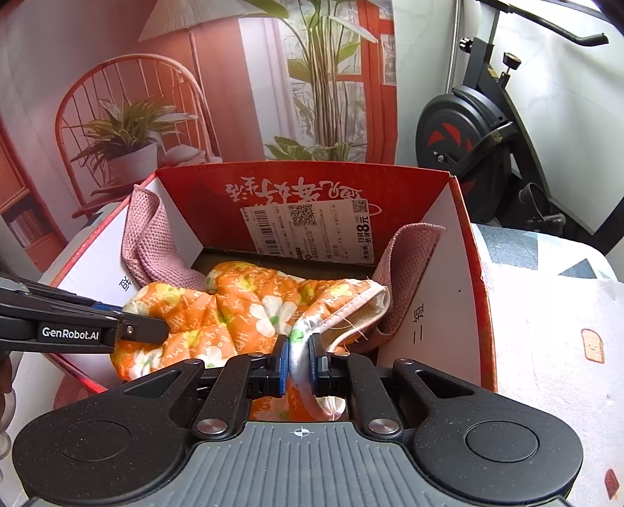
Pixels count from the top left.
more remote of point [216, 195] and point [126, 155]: point [126, 155]
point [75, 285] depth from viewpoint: 8 inches
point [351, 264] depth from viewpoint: 12 inches
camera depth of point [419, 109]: 39 inches
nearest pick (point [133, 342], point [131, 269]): point [133, 342]
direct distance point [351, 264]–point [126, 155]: 25 inches
